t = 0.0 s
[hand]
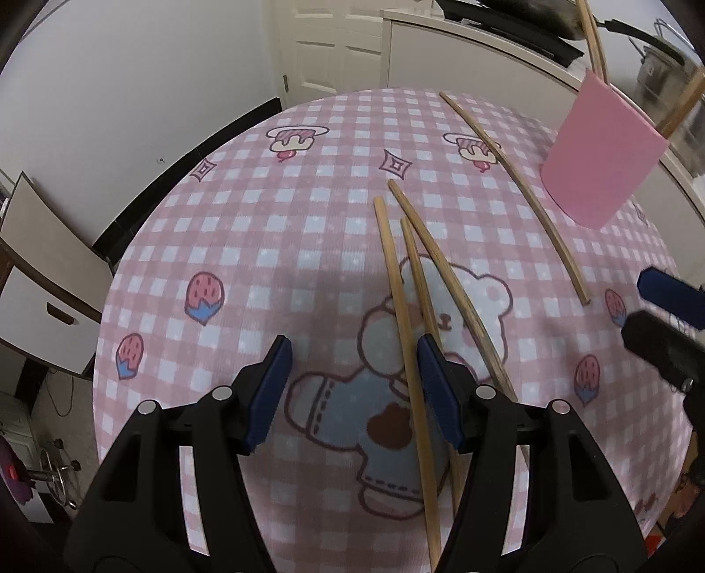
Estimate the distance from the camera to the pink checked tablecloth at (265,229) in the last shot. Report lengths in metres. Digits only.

0.156

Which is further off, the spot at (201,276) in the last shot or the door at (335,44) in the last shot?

door at (335,44) in the last shot

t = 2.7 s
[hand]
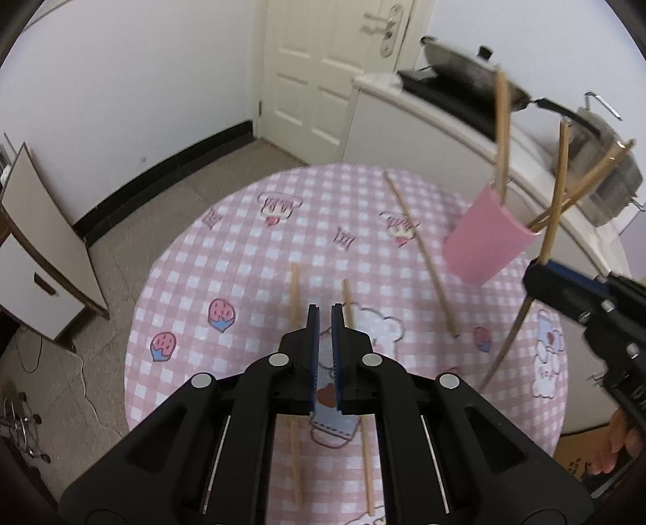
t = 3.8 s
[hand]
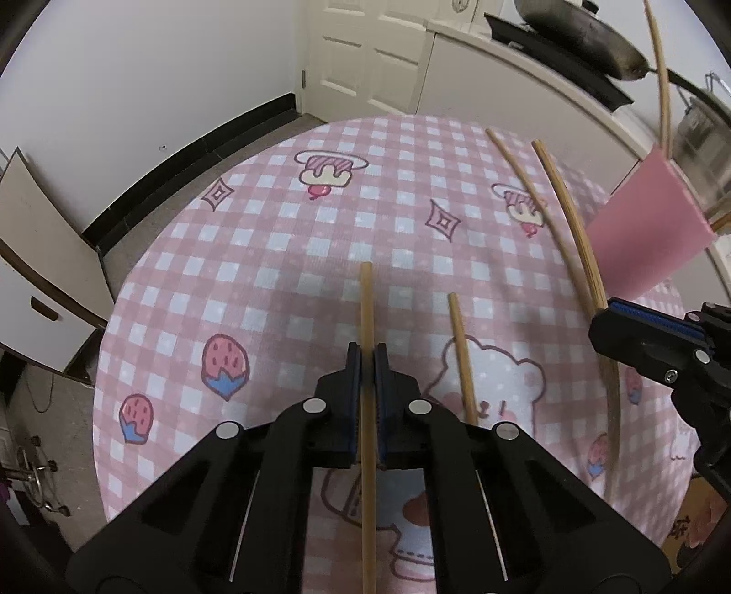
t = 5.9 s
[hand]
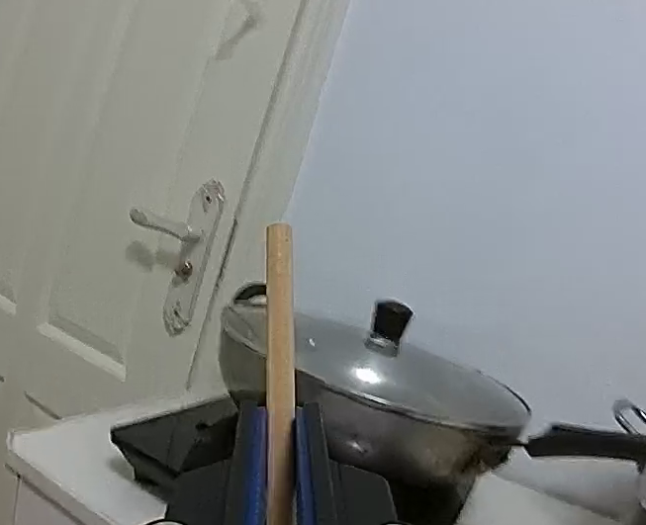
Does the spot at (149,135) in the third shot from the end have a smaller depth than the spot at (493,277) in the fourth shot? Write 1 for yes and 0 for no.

0

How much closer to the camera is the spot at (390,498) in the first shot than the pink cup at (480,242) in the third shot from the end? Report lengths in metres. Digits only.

0.139

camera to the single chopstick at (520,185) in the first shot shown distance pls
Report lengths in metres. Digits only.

0.178

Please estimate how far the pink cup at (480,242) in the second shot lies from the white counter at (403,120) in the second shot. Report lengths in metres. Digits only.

0.349

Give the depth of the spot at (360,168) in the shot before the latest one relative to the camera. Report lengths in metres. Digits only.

0.191

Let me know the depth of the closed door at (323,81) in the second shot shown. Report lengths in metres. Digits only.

1.032

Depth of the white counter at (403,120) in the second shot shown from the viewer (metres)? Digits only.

0.459

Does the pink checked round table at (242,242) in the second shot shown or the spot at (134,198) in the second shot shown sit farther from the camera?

spot at (134,198) in the second shot shown

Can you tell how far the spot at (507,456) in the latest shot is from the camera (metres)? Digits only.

0.487

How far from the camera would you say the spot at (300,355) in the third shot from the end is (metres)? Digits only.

0.084

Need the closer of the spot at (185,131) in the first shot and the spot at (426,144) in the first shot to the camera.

spot at (426,144) in the first shot

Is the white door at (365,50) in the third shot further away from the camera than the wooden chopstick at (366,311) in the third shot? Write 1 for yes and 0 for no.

1

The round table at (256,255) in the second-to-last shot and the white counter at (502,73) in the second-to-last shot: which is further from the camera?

white counter

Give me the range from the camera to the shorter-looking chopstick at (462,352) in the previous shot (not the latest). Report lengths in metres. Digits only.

0.134

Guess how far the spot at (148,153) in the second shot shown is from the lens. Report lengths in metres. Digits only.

1.077

